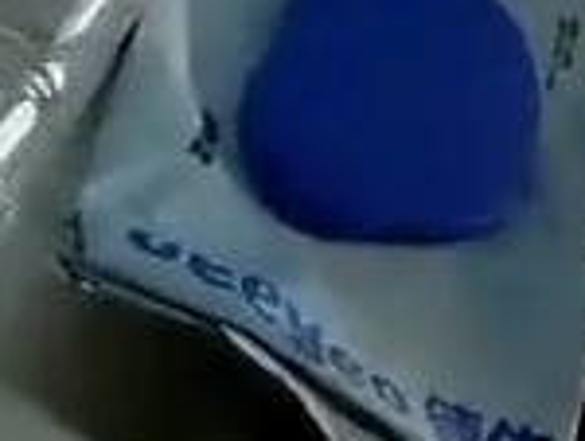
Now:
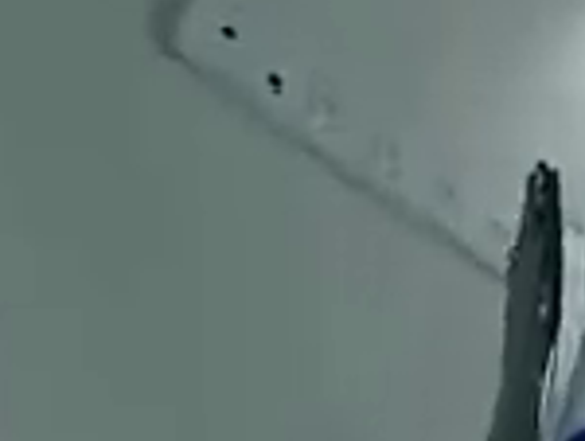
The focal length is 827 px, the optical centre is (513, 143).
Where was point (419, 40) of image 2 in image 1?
out of view
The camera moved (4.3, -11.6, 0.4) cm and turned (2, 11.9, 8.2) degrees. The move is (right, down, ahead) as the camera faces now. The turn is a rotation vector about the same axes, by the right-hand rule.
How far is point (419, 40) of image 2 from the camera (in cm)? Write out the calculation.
Match in image 1: out of view, so can't triangulate
Depth by eye ~ 52.5 cm
